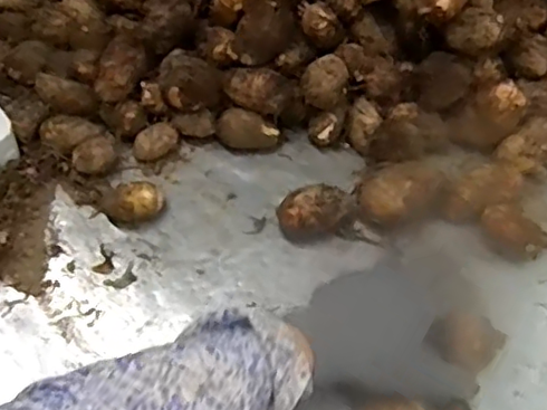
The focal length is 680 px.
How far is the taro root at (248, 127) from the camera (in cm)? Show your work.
Opposite edges: (216, 123), (279, 141)
Real size ≈ 6.3 cm
Size in pixels = sqrt((279 - 216)^2 + (141 - 123)^2) = 66 px
Depth = focal length * real size / size in pixels = 680 * 6.3 / 66 = 64.9 cm
